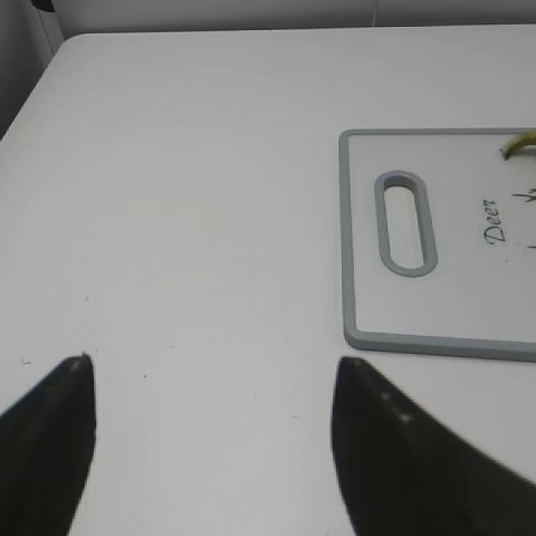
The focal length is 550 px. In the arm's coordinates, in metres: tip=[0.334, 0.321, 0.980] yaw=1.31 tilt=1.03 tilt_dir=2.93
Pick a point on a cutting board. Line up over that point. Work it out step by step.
Cutting board: pixel (369, 324)
Where the gripper would land: below the image
Offset right in the image: about 0.094 m
Offset up in the image: about 0.151 m
Image right, in the arm's axes = (cos(yaw), sin(yaw)) = (cos(1.31), sin(1.31)) = (0.258, 0.966)
Image up, in the arm's axes = (-sin(yaw), cos(yaw)) = (-0.966, 0.258)
Move = offset right * image right + offset up * image up = 0.094 * (0.258, 0.966) + 0.151 * (-0.966, 0.258) = (-0.122, 0.130) m
Target = tip + move = (0.334, 0.321) + (-0.122, 0.130) = (0.212, 0.451) m
Distance to move = sqrt((-0.122)^2 + 0.130^2) = 0.178 m
Lined up to begin with (within 0.02 m)? 0.178 >= 0.02, so no
